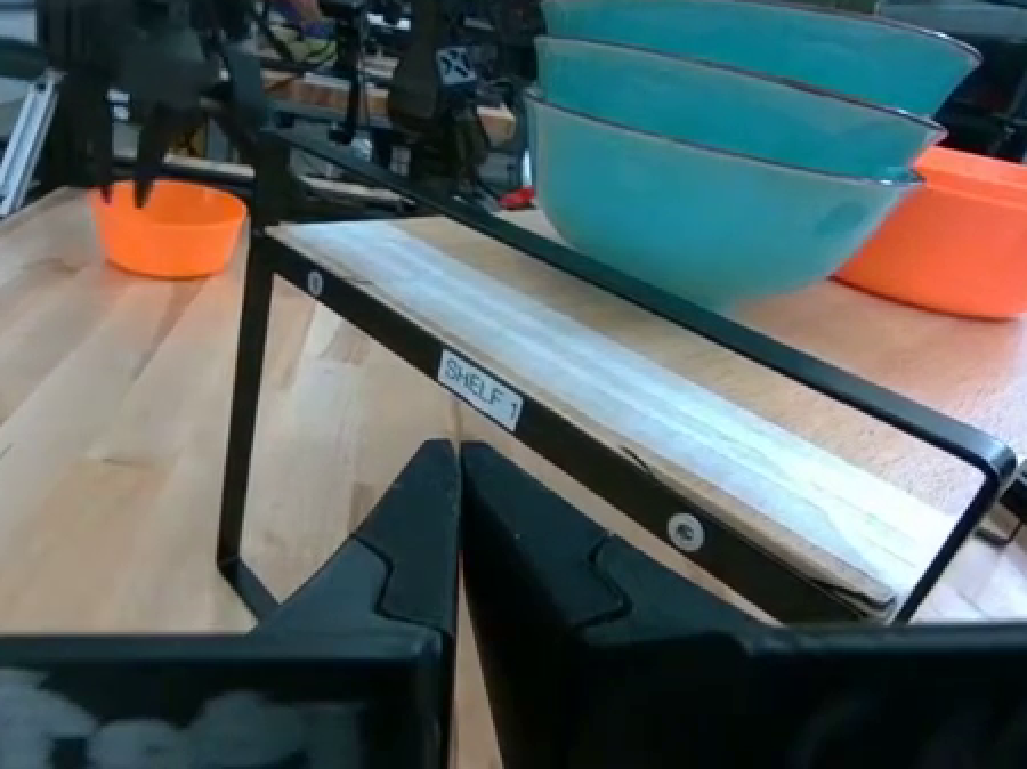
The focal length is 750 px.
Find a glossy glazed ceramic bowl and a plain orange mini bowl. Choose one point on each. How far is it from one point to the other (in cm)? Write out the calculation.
Glossy glazed ceramic bowl: at (729, 224), depth: about 18.8 cm
Plain orange mini bowl: at (982, 243), depth: about 27.3 cm
Gap across the image: about 13.2 cm
Depth gap = 27.3 - 18.8 = 8.5 cm
Distance = sqrt(gap across the image^2 + depth gap^2) = sqrt(13.2^2 + 8.5^2) = 15.7 cm
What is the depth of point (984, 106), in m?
3.943
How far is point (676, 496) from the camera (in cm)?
14.5
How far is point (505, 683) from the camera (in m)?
0.083
